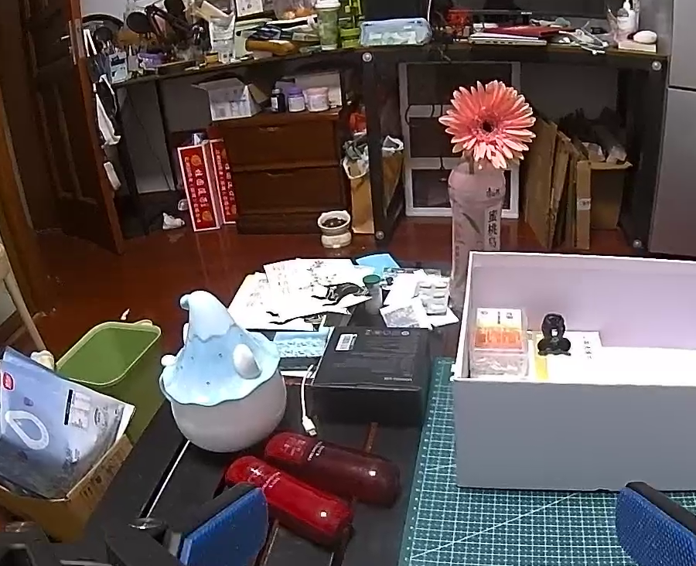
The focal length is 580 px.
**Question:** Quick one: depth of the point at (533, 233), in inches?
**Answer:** 80.9 in.

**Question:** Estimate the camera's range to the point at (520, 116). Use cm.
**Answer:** 57.0 cm.

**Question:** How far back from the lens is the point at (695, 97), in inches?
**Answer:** 58.9 in.

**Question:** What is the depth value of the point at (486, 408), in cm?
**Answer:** 39.5 cm.

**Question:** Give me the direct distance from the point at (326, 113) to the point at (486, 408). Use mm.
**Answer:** 1794 mm.

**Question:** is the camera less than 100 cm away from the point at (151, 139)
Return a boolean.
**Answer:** False

